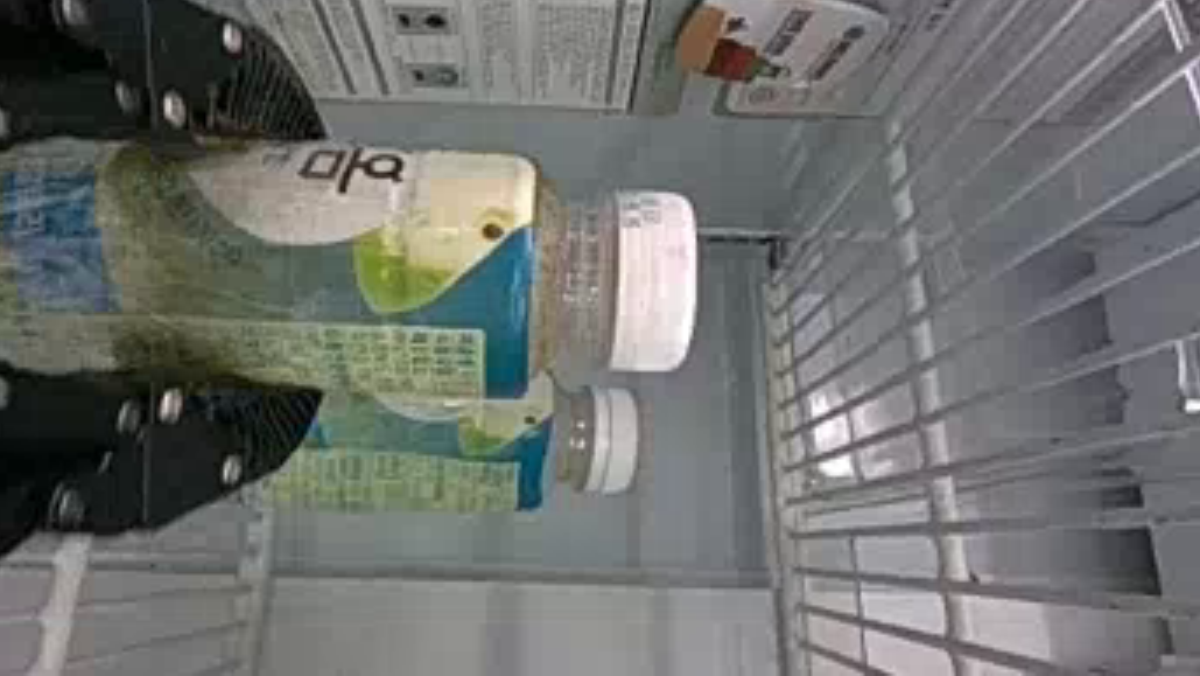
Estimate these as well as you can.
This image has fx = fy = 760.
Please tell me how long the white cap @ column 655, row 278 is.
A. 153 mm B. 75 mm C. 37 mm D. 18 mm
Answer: C
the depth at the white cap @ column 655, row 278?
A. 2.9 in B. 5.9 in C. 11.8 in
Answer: B
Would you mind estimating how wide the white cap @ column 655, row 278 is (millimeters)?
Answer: 15 mm
